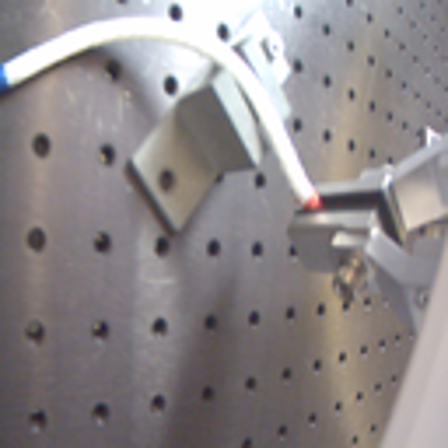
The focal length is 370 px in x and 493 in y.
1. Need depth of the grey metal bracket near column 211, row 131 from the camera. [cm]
14.0 cm.
